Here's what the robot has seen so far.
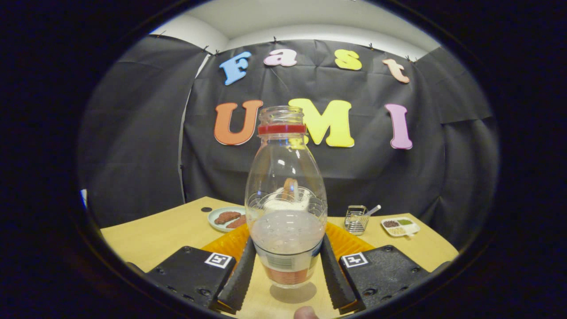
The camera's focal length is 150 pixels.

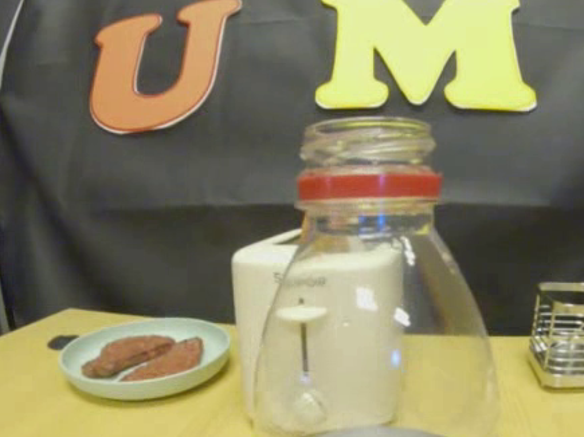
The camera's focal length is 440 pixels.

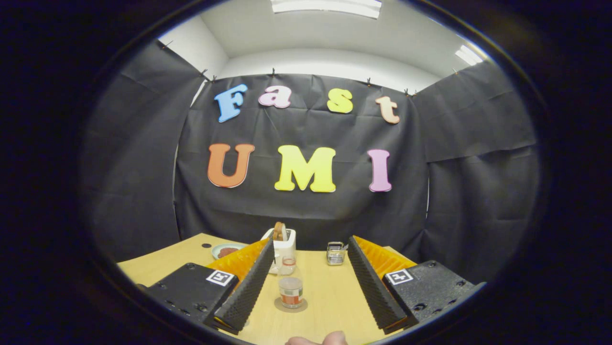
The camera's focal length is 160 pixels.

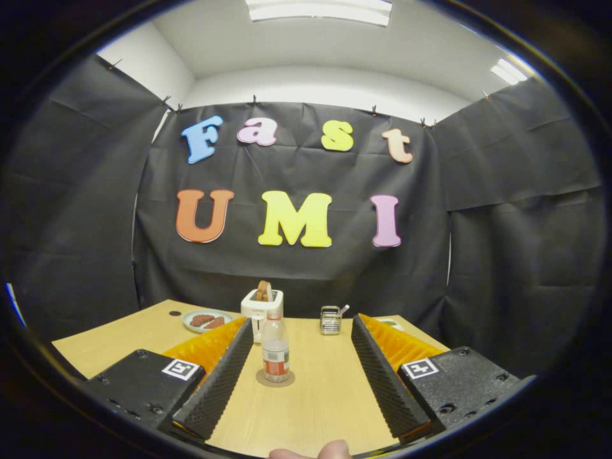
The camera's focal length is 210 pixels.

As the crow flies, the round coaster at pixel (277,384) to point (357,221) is 87 cm.
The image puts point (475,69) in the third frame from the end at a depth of 62 cm.
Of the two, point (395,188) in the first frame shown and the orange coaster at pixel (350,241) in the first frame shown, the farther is point (395,188) in the first frame shown.
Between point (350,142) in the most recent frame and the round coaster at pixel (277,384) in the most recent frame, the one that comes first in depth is the round coaster at pixel (277,384) in the most recent frame.
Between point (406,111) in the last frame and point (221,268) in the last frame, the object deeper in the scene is point (406,111) in the last frame.
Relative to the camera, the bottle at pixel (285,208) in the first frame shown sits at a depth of 9 cm.
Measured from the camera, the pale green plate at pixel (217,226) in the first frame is 43 cm away.
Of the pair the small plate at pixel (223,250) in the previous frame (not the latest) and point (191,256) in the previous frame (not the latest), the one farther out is the small plate at pixel (223,250) in the previous frame (not the latest).
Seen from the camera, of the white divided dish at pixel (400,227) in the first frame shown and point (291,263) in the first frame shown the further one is the white divided dish at pixel (400,227) in the first frame shown.
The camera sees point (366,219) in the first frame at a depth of 42 cm.
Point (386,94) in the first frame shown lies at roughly 63 cm from the camera.
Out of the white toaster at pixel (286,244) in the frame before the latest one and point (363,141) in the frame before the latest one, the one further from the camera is point (363,141) in the frame before the latest one.
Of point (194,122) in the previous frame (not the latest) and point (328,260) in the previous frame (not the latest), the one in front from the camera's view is point (328,260) in the previous frame (not the latest).
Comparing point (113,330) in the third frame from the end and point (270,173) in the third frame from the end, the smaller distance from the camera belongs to point (113,330) in the third frame from the end.
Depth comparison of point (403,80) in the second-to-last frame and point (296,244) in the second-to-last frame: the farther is point (403,80) in the second-to-last frame.
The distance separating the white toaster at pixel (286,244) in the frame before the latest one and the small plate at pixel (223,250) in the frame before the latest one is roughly 36 cm.
